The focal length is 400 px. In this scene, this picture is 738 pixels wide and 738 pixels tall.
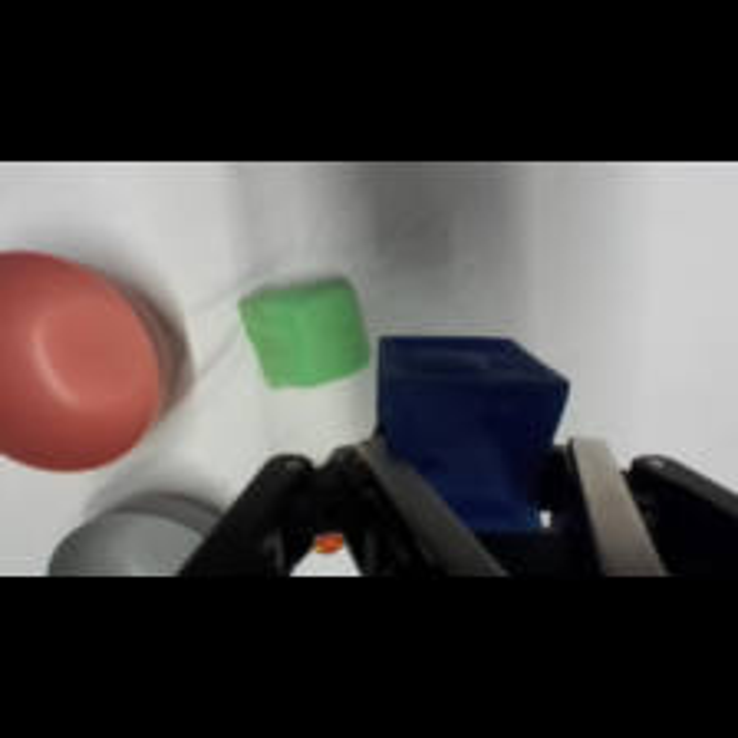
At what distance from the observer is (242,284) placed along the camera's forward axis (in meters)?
0.337

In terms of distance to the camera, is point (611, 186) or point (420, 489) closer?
point (420, 489)

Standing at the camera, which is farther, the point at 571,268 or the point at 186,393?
the point at 186,393

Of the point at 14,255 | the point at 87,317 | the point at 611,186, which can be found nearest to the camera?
the point at 14,255

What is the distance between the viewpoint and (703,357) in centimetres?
34.5

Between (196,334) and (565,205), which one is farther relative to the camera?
(196,334)

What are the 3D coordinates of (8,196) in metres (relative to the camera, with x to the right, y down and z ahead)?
(-0.293, -0.145, 0.323)

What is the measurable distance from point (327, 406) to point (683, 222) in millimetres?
329

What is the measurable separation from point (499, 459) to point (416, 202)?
0.843 feet

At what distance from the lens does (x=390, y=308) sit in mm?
339

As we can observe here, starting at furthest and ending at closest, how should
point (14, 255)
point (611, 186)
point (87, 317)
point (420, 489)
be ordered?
point (87, 317), point (611, 186), point (14, 255), point (420, 489)

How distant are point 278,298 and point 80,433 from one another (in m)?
0.219

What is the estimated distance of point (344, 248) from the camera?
32.8 centimetres

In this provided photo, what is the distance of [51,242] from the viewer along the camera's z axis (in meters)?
0.331

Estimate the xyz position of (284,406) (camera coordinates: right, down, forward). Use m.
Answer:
(-0.078, 0.030, 0.365)

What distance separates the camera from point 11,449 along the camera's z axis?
1.049ft

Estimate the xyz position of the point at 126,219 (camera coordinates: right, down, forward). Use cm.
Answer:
(-19.9, -12.7, 32.5)

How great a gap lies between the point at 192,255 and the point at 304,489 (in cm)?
29.0

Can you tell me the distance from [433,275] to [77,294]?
30.1cm

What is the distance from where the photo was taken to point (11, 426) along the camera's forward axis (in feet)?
1.079

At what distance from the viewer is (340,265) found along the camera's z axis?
331 millimetres

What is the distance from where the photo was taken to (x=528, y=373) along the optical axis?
0.390ft

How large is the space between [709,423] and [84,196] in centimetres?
57.2
